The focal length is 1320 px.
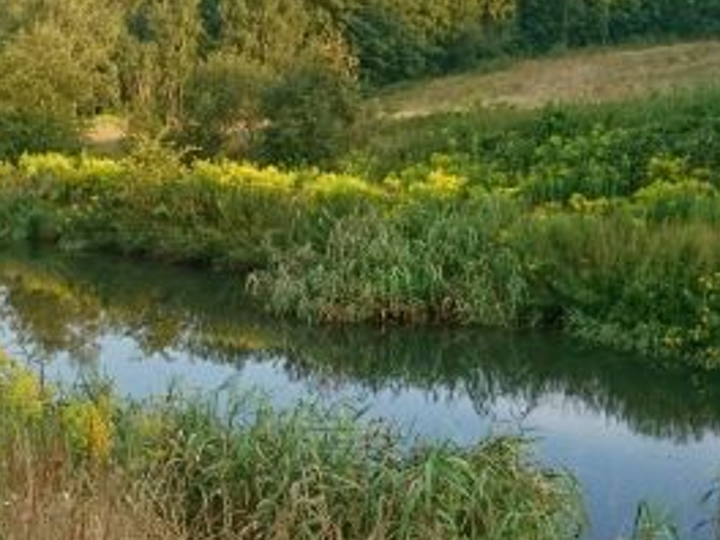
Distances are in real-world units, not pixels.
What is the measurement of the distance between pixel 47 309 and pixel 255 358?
14.3 ft

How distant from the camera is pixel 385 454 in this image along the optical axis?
254 inches

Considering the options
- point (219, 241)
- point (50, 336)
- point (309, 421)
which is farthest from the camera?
point (219, 241)

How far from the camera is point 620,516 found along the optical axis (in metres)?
7.89

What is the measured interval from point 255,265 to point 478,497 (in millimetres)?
13136

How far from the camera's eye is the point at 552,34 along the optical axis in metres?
53.2

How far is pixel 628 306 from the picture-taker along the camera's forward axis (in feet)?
45.1

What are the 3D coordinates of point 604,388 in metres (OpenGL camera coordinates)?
(2.08, -1.04, -11.92)

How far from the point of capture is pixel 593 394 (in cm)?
1172

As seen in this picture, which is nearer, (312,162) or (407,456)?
(407,456)

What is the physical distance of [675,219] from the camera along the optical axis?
615 inches

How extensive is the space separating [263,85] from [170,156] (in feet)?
11.3

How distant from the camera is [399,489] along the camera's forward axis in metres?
5.84

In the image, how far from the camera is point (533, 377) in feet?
40.5

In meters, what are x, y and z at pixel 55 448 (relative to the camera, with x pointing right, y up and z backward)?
(-1.10, -0.65, -4.68)

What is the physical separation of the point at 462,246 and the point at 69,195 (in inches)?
438

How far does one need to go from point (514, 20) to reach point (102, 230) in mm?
32753

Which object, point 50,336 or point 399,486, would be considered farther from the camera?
point 50,336

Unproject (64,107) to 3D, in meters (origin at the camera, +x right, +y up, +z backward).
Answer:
(-7.21, 3.99, -31.63)

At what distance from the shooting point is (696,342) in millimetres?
12839

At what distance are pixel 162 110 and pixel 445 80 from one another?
12.2m

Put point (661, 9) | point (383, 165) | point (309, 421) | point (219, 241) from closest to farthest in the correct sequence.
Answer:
point (309, 421), point (219, 241), point (383, 165), point (661, 9)
